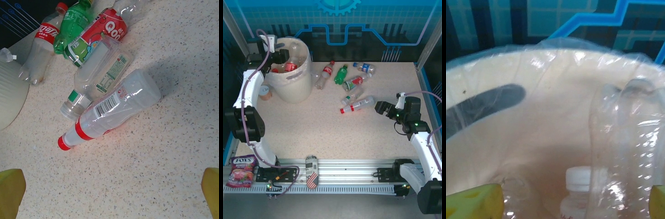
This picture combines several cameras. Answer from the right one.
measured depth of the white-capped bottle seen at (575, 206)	18.3 centimetres
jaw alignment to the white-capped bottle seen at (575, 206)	0.0 centimetres right, 7.8 centimetres down
